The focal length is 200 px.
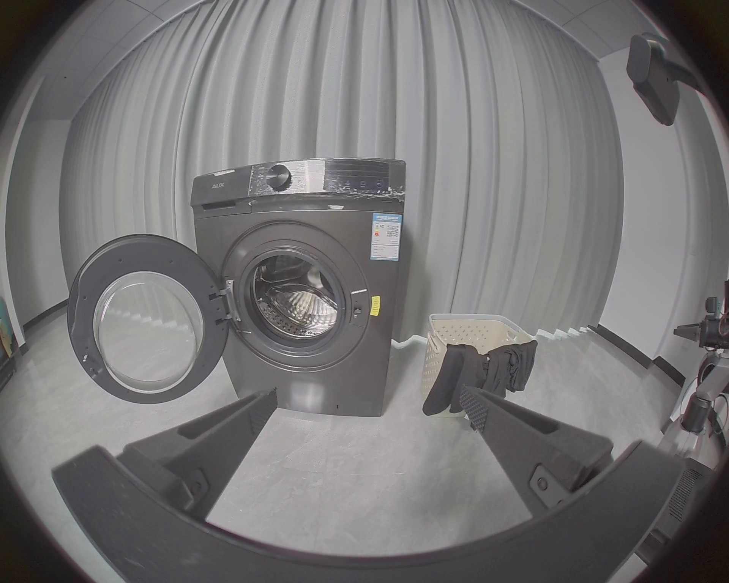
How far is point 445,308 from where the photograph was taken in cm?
107.6

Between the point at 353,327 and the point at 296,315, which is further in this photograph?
the point at 296,315

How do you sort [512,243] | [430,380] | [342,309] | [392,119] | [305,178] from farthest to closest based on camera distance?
[512,243], [392,119], [430,380], [342,309], [305,178]

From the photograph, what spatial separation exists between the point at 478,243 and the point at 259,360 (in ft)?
3.81

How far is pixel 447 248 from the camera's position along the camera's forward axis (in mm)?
994

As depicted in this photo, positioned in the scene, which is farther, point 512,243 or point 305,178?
point 512,243

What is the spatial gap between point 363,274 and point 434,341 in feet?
1.18

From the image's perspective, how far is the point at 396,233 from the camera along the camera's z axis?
1.470ft

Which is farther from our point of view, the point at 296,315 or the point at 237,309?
the point at 296,315

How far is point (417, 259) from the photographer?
99.9 cm

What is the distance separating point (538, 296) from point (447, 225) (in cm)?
88.5

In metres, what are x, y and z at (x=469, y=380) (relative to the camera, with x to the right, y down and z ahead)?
(0.313, 0.265, 0.515)

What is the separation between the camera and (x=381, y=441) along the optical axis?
57.9 cm

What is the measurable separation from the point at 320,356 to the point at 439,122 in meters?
1.24

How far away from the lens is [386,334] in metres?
0.54

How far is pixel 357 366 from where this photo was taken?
22.69 inches

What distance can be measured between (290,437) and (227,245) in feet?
2.15

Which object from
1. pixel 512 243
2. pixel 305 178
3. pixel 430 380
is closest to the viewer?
pixel 305 178

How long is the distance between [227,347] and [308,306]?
360 millimetres

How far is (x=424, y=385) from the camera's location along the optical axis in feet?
2.47

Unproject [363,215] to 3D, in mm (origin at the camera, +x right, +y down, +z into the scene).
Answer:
(-1, -173, 434)

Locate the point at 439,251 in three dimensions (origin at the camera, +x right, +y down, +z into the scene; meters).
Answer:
(0.410, -0.215, 1.021)

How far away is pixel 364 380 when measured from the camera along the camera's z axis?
1.950ft
